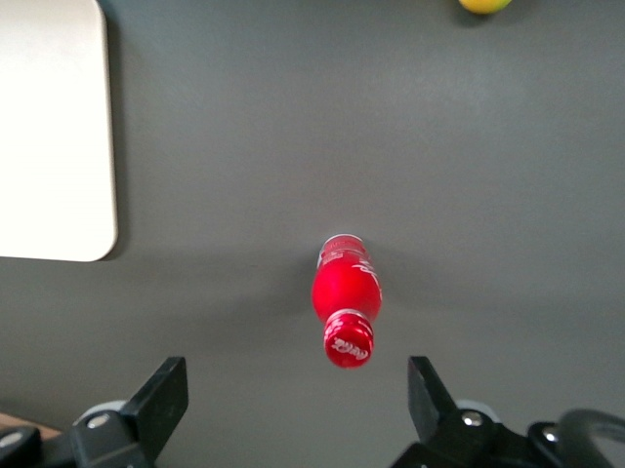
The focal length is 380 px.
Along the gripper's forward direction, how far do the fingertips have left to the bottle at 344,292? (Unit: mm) About 70 mm.
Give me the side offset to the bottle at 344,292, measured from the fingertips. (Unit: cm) Should be 2.5 cm right.
